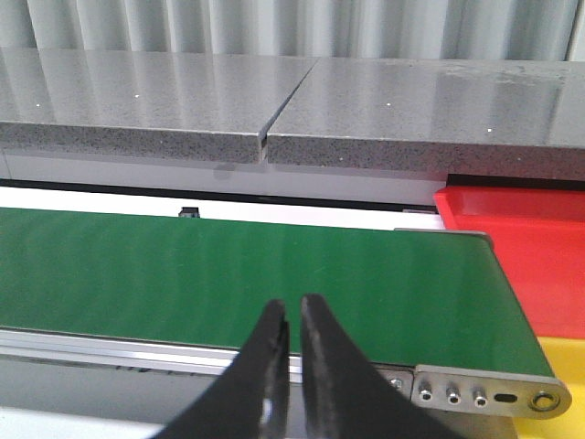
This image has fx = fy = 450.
Query: What depth would a depth sensor at the camera report for the yellow tray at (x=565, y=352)? Report lengths in millimeters. Answer in JSON.
Result: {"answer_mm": 320}
Query: Tell me the up/down offset of the yellow tray relative to the end effector's line of sight in the wrist image. Report lengths in millimeters. Answer in JSON. Use signs: + is down.
Result: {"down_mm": 136}
Query: I need to line up with the yellow tray. How far sideways? Report lengths in millimeters. Answer in JSON. Positive means left.
Result: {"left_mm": -190}
